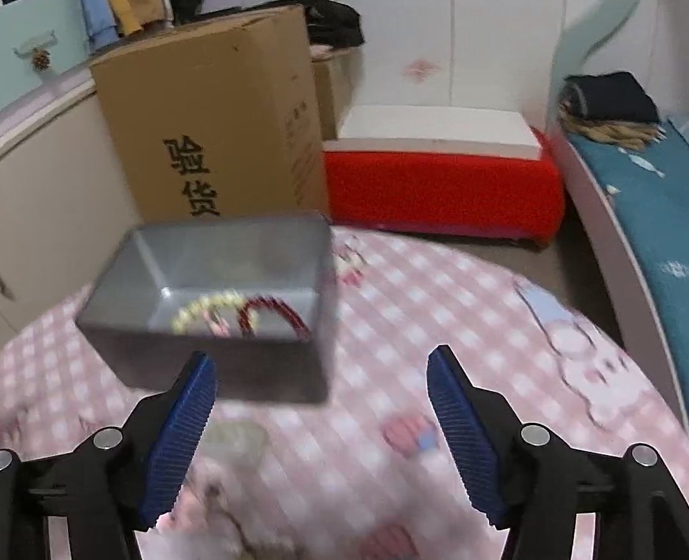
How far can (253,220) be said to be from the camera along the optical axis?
24.6cm

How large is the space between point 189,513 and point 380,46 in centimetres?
143.3

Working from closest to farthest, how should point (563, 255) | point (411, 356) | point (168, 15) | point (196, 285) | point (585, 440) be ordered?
point (585, 440) < point (411, 356) < point (196, 285) < point (168, 15) < point (563, 255)

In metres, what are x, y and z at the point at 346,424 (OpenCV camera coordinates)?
(0.002, 0.081, 0.214)

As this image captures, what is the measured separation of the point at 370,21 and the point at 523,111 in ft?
2.13

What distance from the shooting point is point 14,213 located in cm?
59.3

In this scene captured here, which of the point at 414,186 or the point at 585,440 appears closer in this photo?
the point at 585,440

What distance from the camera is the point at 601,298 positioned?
1.13 meters

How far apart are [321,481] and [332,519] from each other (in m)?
0.02

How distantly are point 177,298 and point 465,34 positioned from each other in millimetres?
1326

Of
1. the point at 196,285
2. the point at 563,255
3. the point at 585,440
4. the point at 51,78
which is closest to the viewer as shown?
the point at 585,440

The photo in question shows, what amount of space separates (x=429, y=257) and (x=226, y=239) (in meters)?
0.15

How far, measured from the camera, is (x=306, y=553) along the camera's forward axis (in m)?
0.16

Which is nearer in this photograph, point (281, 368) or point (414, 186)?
point (281, 368)

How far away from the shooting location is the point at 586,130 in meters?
1.02

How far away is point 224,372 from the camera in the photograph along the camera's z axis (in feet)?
0.67

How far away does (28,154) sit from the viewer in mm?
601

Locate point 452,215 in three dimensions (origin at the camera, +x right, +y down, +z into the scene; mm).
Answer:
(353, -205, 1258)

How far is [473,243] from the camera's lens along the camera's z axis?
1369mm

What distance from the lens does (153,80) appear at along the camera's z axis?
696mm

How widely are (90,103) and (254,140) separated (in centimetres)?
43.6

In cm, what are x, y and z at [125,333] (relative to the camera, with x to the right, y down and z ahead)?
(-11.4, 2.9, 18.6)

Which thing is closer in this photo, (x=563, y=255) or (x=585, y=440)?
(x=585, y=440)
